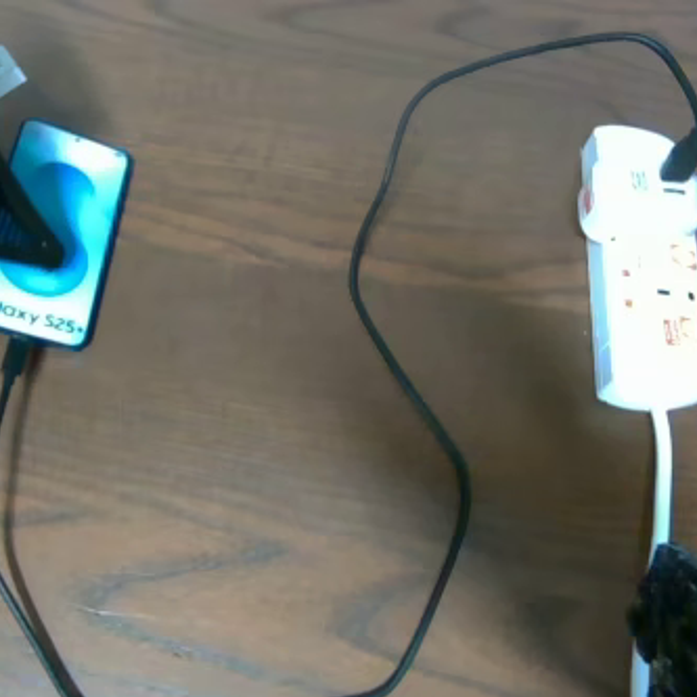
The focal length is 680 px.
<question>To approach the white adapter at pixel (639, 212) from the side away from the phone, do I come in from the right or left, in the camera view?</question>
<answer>right</answer>
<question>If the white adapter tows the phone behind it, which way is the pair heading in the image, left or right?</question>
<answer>right</answer>
